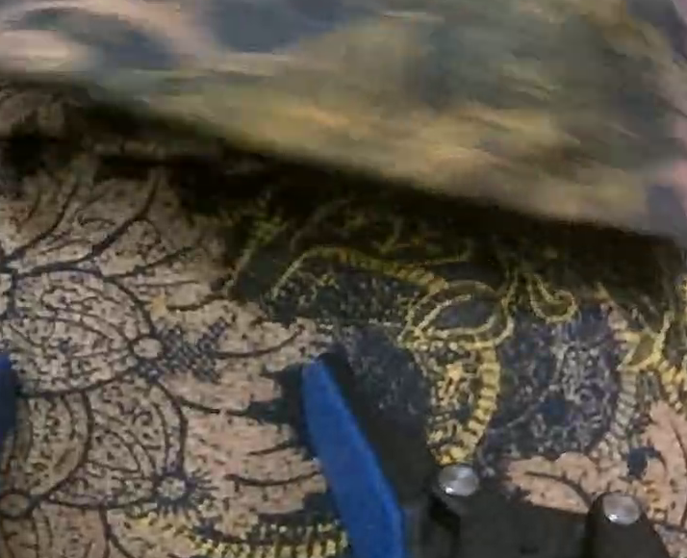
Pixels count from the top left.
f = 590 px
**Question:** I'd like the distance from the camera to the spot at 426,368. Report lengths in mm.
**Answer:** 119 mm

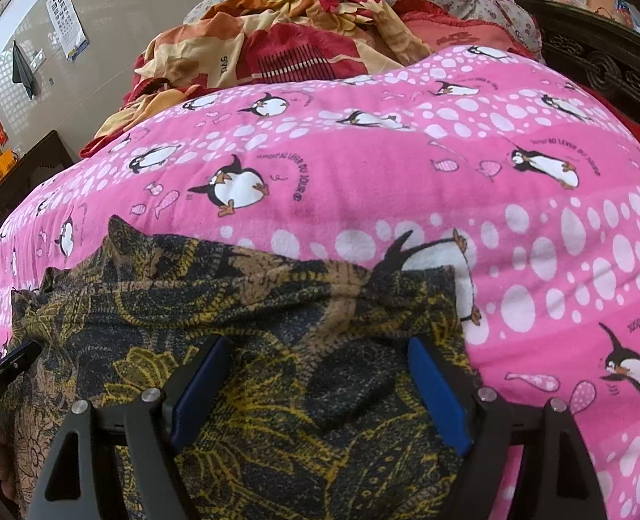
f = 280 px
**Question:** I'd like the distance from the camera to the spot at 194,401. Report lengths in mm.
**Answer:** 70 mm

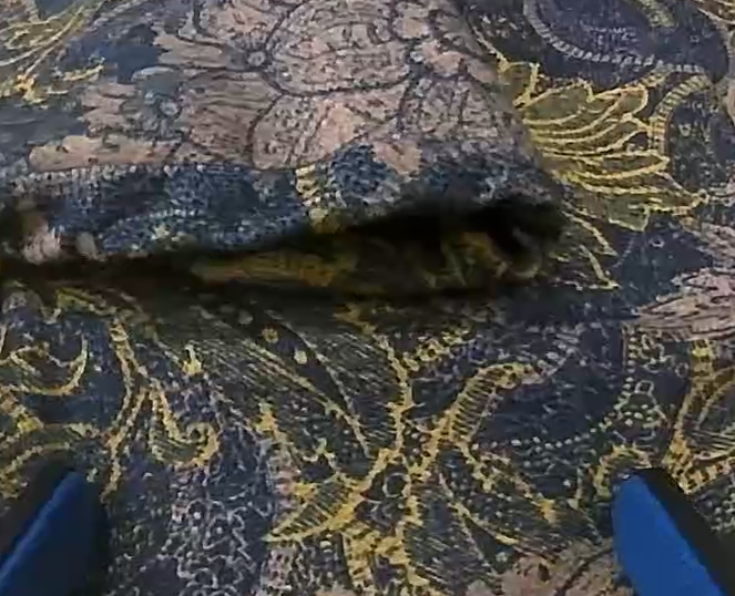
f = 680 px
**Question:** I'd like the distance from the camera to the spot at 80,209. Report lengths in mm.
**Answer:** 114 mm

